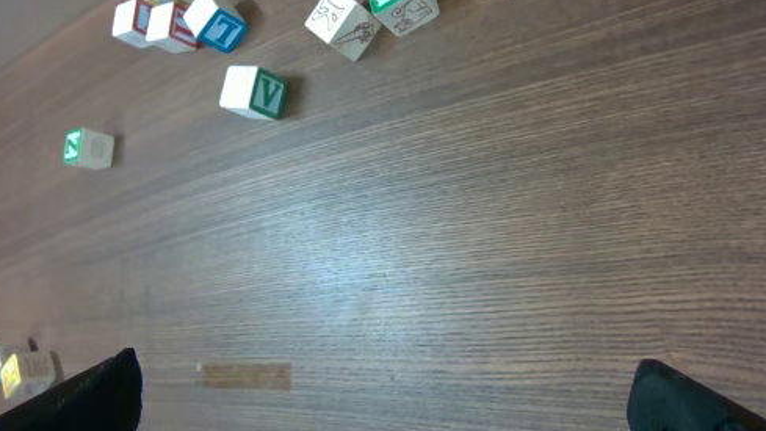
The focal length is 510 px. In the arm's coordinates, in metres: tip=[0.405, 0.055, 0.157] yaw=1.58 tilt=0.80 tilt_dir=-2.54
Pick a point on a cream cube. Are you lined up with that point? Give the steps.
Cream cube: pixel (343, 24)
Spot straight below the gripper: (565, 339)
Offset right in the image: about -0.111 m
Offset up in the image: about 0.179 m
Image right, in the arm's axes = (cos(yaw), sin(yaw)) = (cos(1.58), sin(1.58)) = (-0.009, 1.000)
Image up, in the arm's axes = (-sin(yaw), cos(yaw)) = (-1.000, -0.009)
Move = offset right * image right + offset up * image up = -0.111 * (-0.009, 1.000) + 0.179 * (-1.000, -0.009) = (-0.178, -0.113) m
New position = tip + move = (0.405, 0.055) + (-0.178, -0.113) = (0.227, -0.058) m
Distance to move = sqrt((-0.178)^2 + (-0.113)^2) = 0.211 m
Lined up (within 0.02 m)? 0.211 >= 0.02, so no
